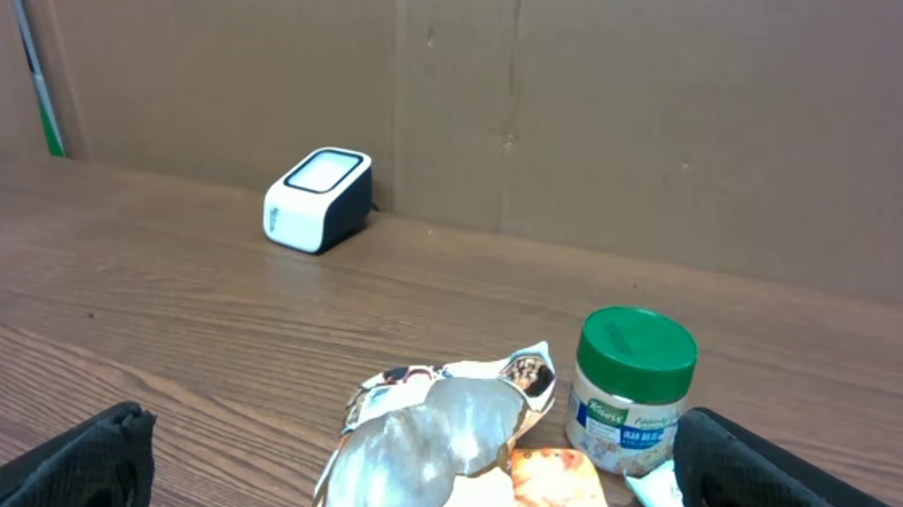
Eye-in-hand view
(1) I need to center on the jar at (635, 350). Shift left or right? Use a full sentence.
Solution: From the hand's current position, the jar at (635, 350) is to the right.
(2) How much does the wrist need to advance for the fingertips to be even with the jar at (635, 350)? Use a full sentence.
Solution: Along the gripper's pointing direction, the jar at (635, 350) lies ahead of the fingertips by 17.3 centimeters.
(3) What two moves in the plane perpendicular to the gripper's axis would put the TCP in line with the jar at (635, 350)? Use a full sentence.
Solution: The alignment correction needed for the jar at (635, 350) in the gripper's frame is 11.8 centimeters to the right and 10.8 centimeters down.
